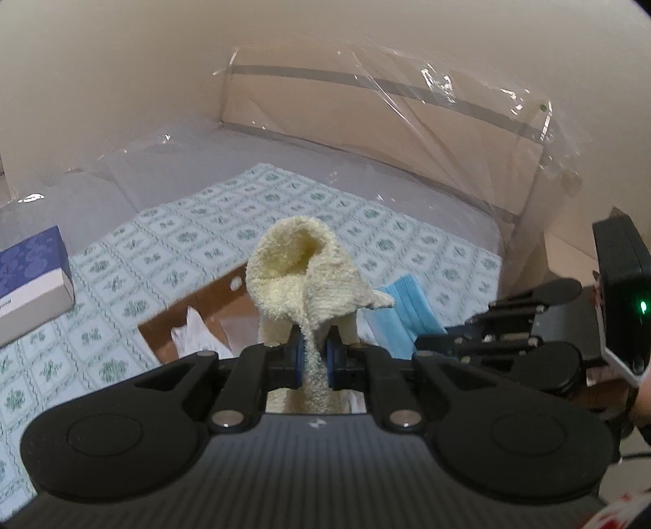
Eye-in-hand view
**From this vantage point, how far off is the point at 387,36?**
About 98.6 centimeters from the camera.

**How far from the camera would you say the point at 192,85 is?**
Maybe 131.7 centimeters.

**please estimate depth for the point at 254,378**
Roughly 7.6 centimeters.

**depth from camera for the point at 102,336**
About 40.1 centimeters from the camera.

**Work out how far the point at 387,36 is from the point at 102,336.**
Around 136.0 centimeters, point to point.

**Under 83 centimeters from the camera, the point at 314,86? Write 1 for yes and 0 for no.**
0

